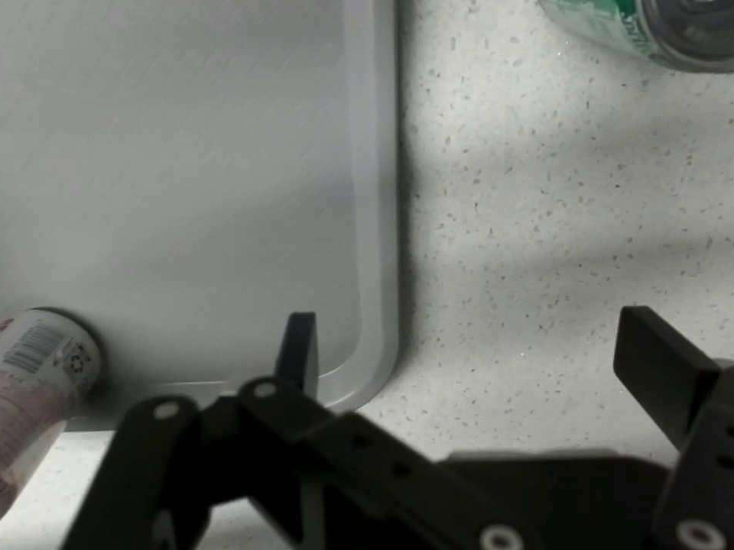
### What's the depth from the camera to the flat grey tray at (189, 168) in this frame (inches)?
roughly 10.3 inches

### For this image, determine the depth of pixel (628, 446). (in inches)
roughly 13.9 inches

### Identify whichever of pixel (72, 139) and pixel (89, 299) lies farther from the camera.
pixel (89, 299)

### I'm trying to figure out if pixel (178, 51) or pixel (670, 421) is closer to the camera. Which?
pixel (670, 421)

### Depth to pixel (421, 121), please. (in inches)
roughly 10.0 inches

